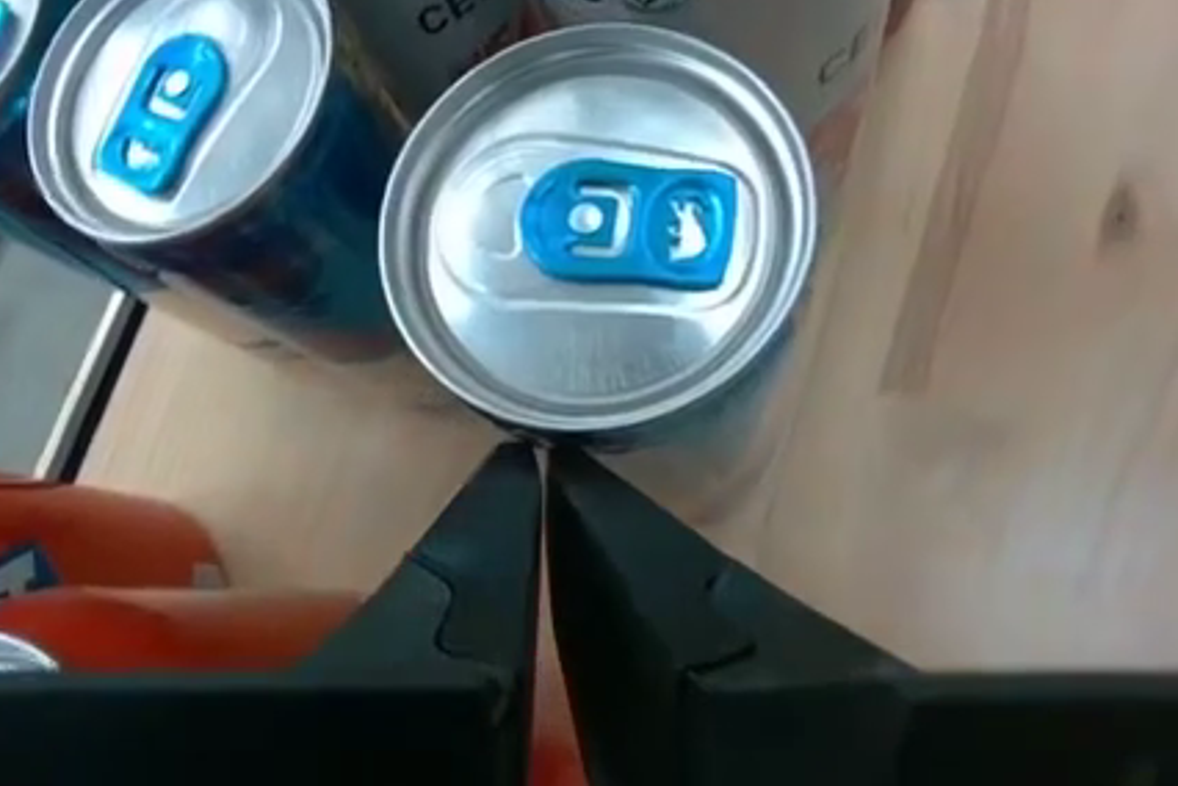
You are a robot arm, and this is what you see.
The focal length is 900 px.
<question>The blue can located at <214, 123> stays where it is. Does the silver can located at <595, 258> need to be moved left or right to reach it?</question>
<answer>Left</answer>
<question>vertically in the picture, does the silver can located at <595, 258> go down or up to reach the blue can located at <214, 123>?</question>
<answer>Up</answer>
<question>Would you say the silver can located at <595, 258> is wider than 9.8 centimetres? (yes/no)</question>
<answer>No</answer>
